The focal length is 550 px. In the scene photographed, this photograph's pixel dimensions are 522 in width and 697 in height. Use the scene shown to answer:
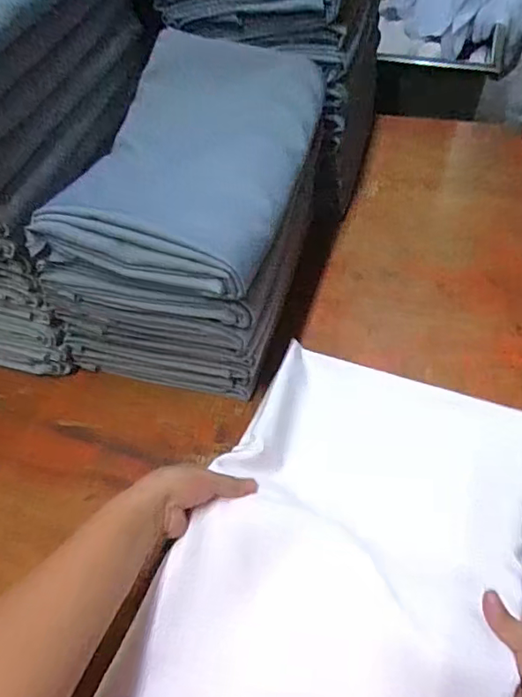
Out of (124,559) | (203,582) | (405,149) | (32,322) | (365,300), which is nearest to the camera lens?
(124,559)

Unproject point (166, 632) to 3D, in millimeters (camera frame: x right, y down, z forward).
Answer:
(-88, 262, 505)

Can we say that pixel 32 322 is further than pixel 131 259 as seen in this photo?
Yes

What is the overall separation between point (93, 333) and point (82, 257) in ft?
0.424

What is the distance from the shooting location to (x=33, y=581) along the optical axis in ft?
1.270

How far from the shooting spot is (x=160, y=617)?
50.8cm

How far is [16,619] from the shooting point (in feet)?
1.195

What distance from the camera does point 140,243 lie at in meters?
0.534

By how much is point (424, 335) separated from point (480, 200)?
0.321 m

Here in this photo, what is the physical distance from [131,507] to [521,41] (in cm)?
158.3

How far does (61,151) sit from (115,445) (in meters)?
0.359

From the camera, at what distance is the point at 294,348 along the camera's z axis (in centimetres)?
73.2

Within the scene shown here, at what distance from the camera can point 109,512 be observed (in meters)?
0.447

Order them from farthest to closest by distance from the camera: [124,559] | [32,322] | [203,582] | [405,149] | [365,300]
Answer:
1. [405,149]
2. [365,300]
3. [32,322]
4. [203,582]
5. [124,559]

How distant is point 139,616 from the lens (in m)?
0.506

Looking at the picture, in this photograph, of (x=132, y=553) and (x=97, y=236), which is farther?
(x=97, y=236)

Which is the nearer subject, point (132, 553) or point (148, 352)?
point (132, 553)

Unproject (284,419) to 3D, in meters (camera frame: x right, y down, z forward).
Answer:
(0.028, 0.085, 0.652)

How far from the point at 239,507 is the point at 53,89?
0.501 meters

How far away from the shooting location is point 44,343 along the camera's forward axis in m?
0.709

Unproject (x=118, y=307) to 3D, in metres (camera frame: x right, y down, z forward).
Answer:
(-0.160, -0.046, 0.614)

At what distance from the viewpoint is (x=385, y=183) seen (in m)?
1.024

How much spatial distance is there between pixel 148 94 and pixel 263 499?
54.2 cm
